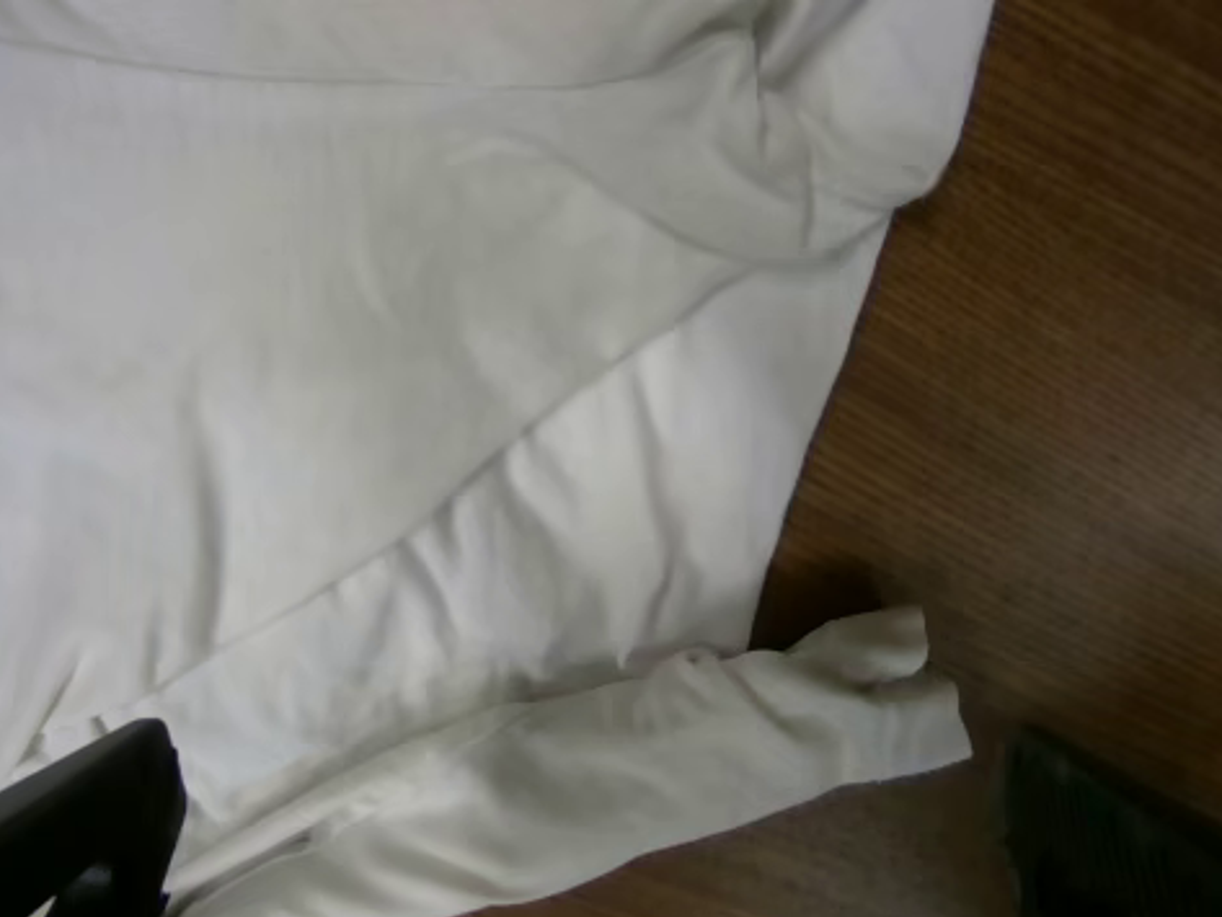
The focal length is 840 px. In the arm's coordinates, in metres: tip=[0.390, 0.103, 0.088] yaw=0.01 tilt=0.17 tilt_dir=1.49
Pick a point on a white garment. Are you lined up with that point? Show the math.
White garment: pixel (210, 257)
Where the gripper would land: (584, 497)
Gap right in the image: about -0.067 m
Gap up in the image: about 0.052 m
Image right, in the arm's axes = (cos(yaw), sin(yaw)) = (cos(0.01), sin(0.01)) = (1.000, 0.010)
Image up, in the arm's axes = (-sin(yaw), cos(yaw)) = (-0.010, 1.000)
Move = gap right * image right + gap up * image up = -0.067 * (1.000, 0.010) + 0.052 * (-0.010, 1.000) = (-0.068, 0.051) m
Target = tip + move = (0.390, 0.103) + (-0.068, 0.051) = (0.322, 0.154) m
Distance to move = sqrt((-0.068)^2 + 0.051^2) = 0.085 m
Lined up (within 0.02 m)? 0.085 >= 0.02, so no
